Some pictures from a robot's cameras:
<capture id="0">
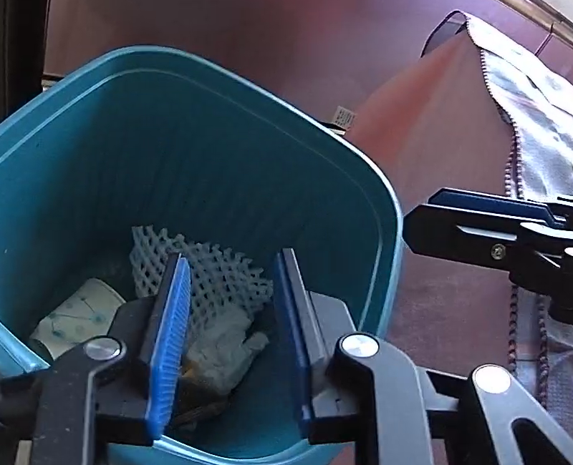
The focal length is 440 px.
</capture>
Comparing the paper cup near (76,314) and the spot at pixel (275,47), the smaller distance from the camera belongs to the paper cup near (76,314).
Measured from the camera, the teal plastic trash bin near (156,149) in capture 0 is 27 centimeters away.
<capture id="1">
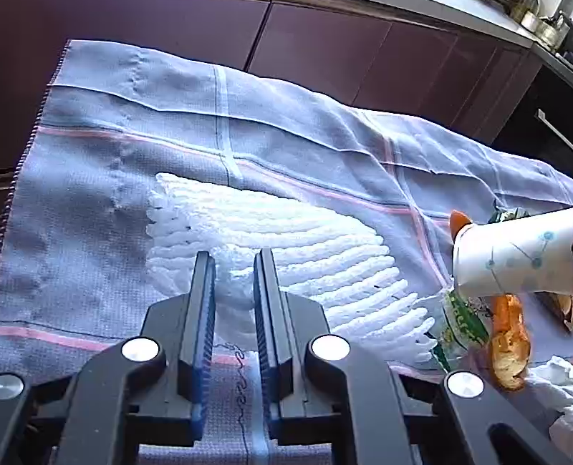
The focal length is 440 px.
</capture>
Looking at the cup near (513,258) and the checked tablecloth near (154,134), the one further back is the checked tablecloth.
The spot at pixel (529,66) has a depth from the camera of 147 centimeters.
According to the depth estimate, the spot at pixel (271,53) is 69 centimeters from the camera.
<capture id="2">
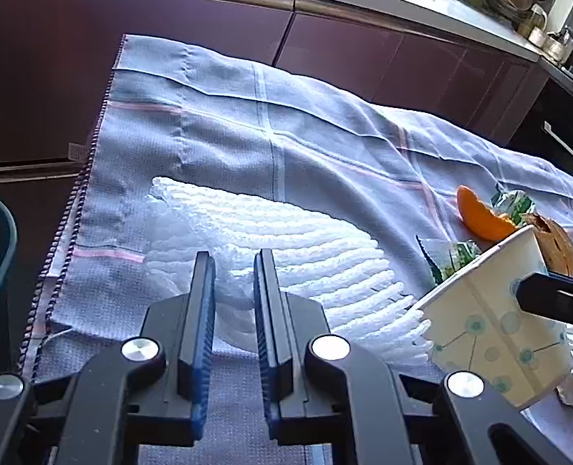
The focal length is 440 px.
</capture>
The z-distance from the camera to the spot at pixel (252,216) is 16 centimeters.
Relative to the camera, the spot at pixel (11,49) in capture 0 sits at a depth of 41 centimeters.
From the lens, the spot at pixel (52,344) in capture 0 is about 27 centimeters away.
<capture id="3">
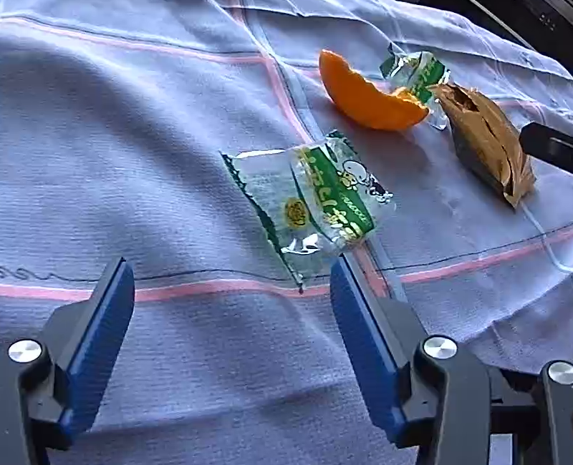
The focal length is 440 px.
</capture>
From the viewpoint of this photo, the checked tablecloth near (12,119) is 15 centimeters away.
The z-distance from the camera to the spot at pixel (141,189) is 17 centimeters.
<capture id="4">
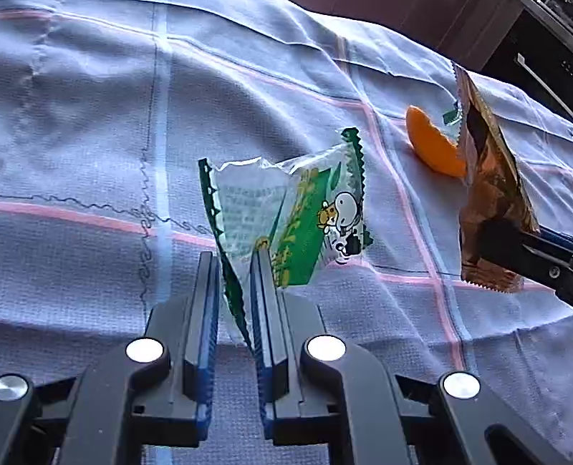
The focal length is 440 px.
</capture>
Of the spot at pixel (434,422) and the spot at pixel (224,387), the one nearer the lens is the spot at pixel (434,422).
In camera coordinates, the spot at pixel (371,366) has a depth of 8 centimeters.
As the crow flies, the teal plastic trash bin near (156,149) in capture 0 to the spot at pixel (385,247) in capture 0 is 15 centimeters.
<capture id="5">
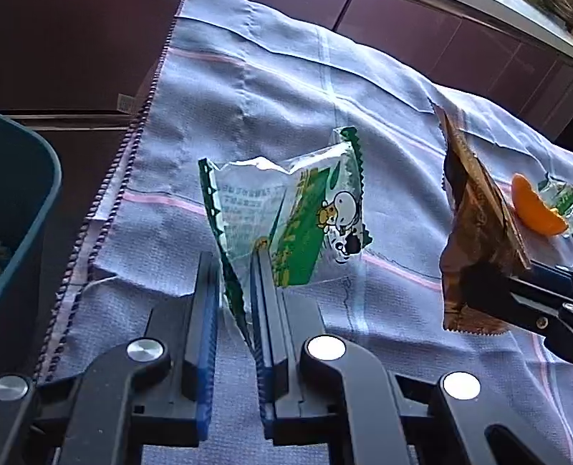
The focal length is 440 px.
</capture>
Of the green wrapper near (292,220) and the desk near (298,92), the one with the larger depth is the desk.
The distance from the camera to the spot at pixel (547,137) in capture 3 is 21 centimeters.
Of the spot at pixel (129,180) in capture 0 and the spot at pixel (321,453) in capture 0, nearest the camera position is the spot at pixel (321,453) in capture 0.
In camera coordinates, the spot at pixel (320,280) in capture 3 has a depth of 18 centimeters.
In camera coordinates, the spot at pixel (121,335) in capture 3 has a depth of 11 centimeters.
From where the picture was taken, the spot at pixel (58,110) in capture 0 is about 19 centimeters away.
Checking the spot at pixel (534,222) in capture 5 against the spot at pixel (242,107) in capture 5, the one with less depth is the spot at pixel (242,107) in capture 5.
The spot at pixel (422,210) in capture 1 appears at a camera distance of 37 centimeters.
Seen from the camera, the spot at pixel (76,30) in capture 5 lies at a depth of 48 centimeters.
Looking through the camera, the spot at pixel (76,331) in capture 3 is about 9 centimeters away.
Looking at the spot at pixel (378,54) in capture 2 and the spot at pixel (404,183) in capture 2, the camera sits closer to the spot at pixel (404,183) in capture 2.
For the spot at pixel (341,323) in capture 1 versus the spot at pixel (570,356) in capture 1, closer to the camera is the spot at pixel (341,323) in capture 1.
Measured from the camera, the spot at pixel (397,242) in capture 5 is 27 centimeters away.
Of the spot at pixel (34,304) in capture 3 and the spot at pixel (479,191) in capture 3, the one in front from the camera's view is the spot at pixel (34,304) in capture 3.
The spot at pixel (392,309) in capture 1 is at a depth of 17 centimeters.
